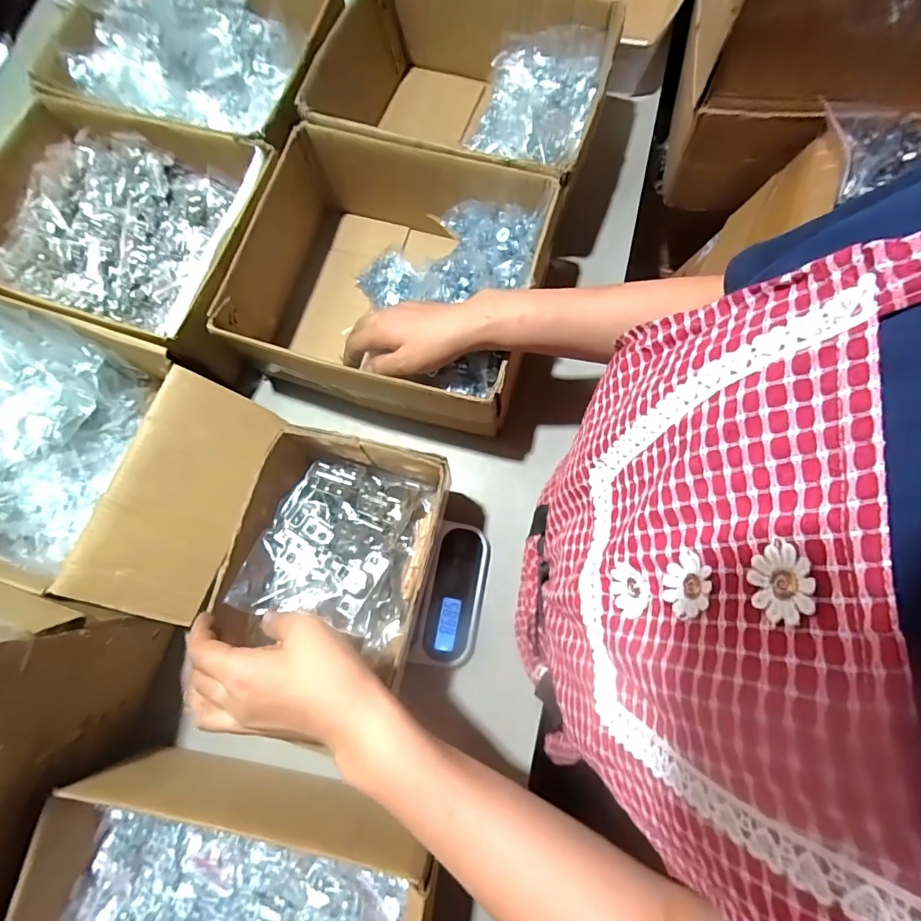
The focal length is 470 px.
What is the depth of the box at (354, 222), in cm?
53.9
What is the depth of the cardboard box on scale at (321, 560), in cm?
44.6
